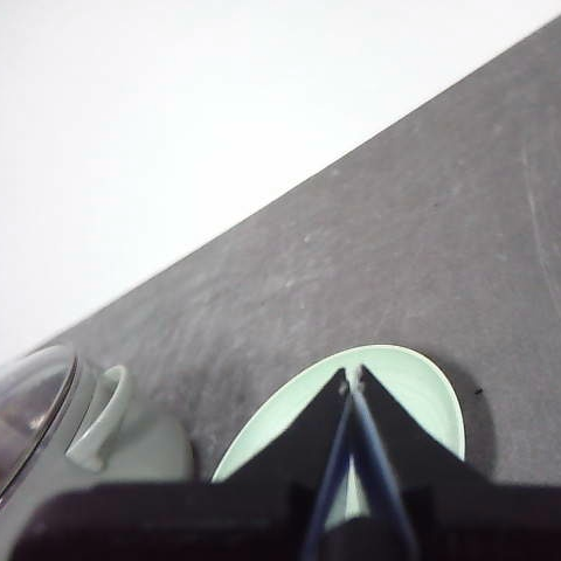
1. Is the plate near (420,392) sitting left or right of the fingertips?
Going by the photo, right.
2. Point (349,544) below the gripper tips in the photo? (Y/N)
Y.
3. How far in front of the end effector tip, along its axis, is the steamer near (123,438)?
Looks like 17.4 centimetres.
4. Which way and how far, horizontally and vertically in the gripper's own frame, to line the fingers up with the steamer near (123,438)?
You'd move 15.2 centimetres to the left and 15.4 centimetres down.
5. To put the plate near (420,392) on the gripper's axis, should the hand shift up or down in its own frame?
In the gripper's frame, the vertical direction toward the plate near (420,392) is down.
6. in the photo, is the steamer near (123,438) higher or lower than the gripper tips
The steamer near (123,438) is lower in the photo.
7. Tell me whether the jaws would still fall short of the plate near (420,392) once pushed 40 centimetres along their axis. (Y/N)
N
